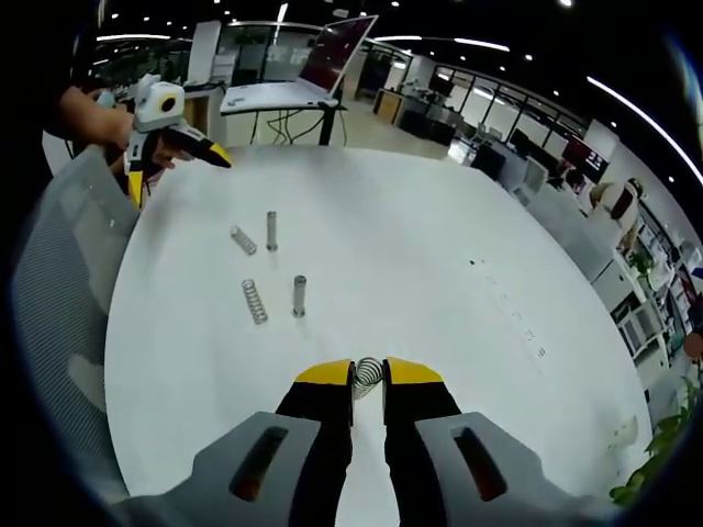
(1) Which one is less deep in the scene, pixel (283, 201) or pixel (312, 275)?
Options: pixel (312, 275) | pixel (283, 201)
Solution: pixel (312, 275)
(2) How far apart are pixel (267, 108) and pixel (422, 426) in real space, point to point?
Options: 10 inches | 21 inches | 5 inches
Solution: 21 inches
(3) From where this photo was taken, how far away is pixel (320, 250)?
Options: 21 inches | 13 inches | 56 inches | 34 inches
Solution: 13 inches
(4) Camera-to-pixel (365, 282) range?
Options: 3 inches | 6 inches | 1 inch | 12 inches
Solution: 12 inches
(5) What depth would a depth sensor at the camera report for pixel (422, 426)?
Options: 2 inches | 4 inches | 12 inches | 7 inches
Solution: 2 inches
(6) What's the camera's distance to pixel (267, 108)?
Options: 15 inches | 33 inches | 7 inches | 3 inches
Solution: 15 inches
